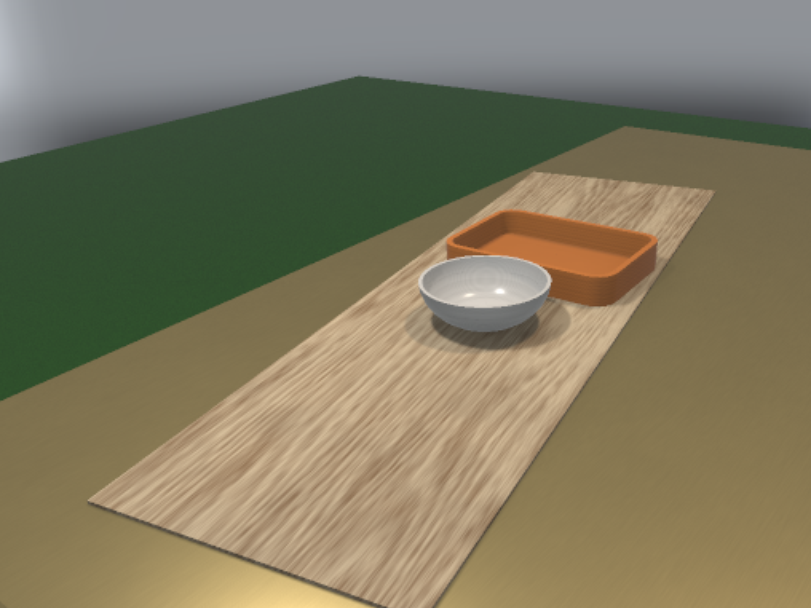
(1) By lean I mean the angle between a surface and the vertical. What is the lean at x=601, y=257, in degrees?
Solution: about 88°
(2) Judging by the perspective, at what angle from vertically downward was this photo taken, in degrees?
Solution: about 65°
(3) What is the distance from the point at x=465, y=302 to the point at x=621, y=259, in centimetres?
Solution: about 16 cm
